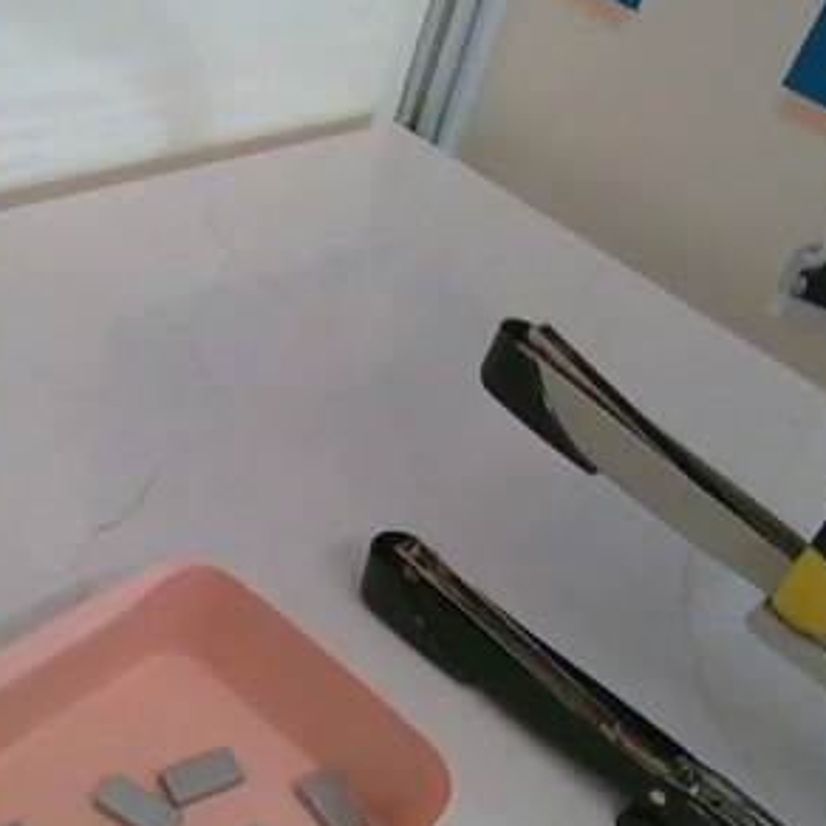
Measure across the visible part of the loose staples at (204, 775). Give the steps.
True size ≈ 2.5 cm
Opposite edges: (169, 790), (237, 761)
Apparent size = √((237 - 169)² + (790 - 761)²) = 74 px
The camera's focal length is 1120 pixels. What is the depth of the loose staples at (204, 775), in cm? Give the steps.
Depth = focal length · true size / apparent size = 1120 · 2.5 / 74 = 37.8 cm
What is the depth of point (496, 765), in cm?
41.1
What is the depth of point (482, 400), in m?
0.585
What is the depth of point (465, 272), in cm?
68.3
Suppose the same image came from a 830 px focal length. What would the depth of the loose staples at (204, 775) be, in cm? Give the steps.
Depth = focal length · true size / apparent size = 830 · 2.5 / 74 = 28.0 cm
